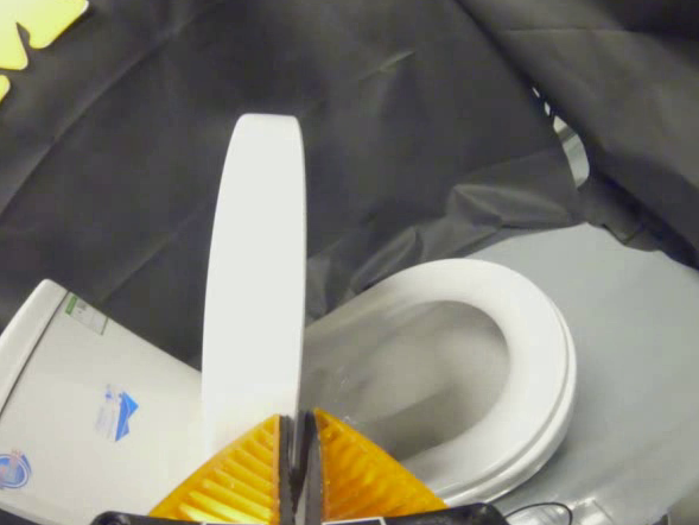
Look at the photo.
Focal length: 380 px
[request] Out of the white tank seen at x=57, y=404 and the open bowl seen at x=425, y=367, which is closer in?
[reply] In the comparison between the white tank seen at x=57, y=404 and the open bowl seen at x=425, y=367, the closer to the camera is the white tank.
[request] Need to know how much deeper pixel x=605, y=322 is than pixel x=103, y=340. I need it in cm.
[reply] Behind pixel x=103, y=340, at a greater camera distance, sits pixel x=605, y=322, by 22.7 cm.
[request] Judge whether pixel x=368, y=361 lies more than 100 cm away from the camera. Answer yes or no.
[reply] no
